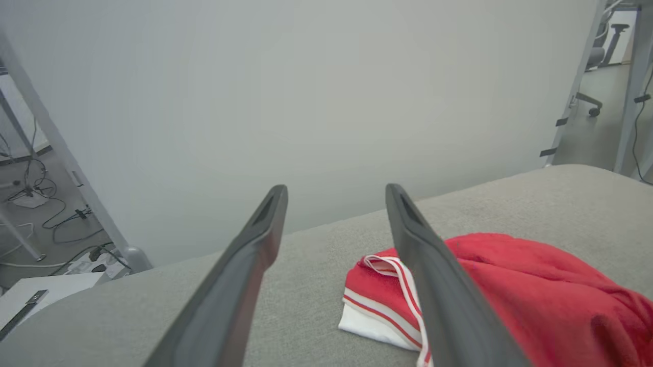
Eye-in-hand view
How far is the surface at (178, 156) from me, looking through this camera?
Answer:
about 50.9 centimetres
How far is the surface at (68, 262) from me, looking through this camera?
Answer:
about 89.5 centimetres
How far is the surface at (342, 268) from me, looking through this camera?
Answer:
about 32.2 centimetres
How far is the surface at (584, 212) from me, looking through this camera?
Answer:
about 37.7 centimetres
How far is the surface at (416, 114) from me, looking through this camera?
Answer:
about 57.7 centimetres
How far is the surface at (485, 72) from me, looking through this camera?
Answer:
about 56.4 centimetres
